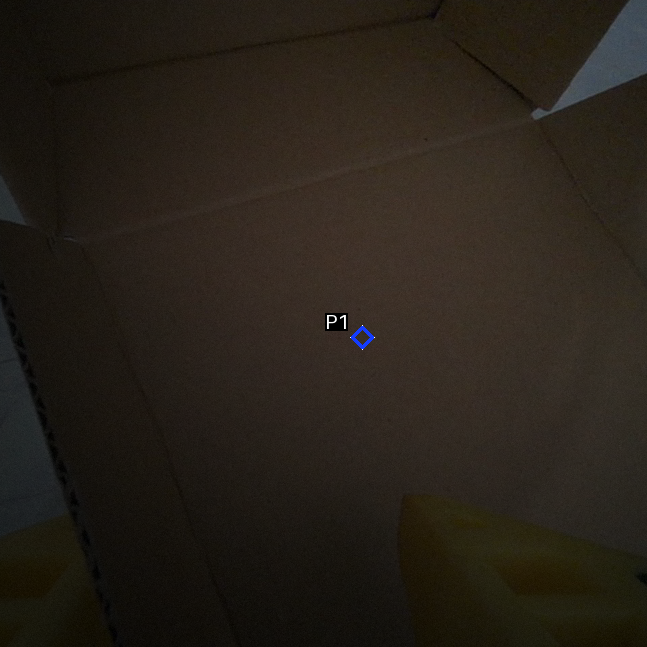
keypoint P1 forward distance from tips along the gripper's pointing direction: 63 mm.
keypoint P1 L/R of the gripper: Right.
